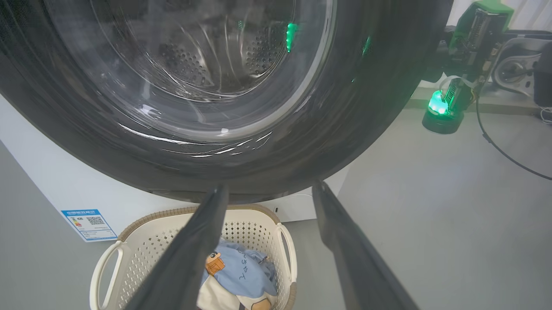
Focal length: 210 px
pixel (314, 27) depth from viewpoint: 0.28 metres
measured depth of pixel (306, 277): 0.45 metres
further back: pixel (229, 108) or pixel (471, 152): pixel (471, 152)
depth difference (pixel (460, 165) farther than pixel (188, 128)): 0.53 metres
depth to pixel (343, 91): 0.29 metres
